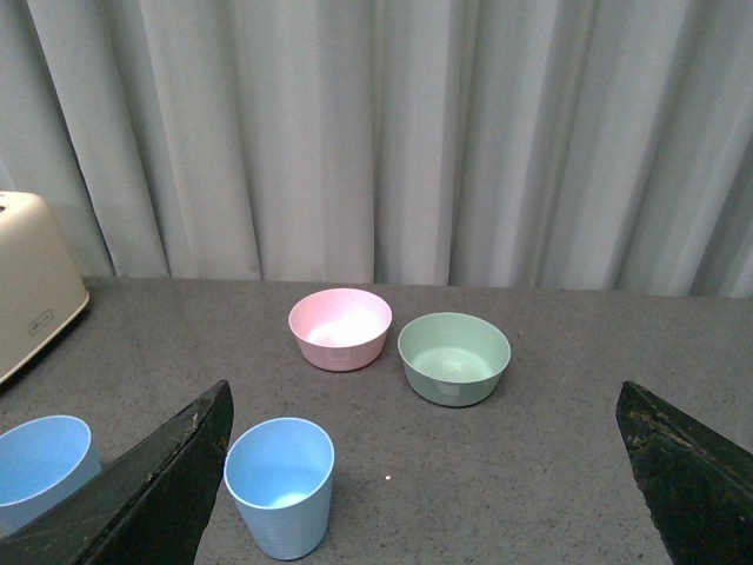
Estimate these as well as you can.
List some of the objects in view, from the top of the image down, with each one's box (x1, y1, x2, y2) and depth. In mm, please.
- gray curtain: [0, 0, 753, 297]; 635 mm
- beige toaster: [0, 191, 89, 383]; 546 mm
- pink bowl: [288, 288, 392, 372]; 595 mm
- green bowl: [398, 312, 511, 407]; 541 mm
- blue cup: [0, 416, 101, 536]; 365 mm
- blue cup: [225, 418, 335, 560]; 379 mm

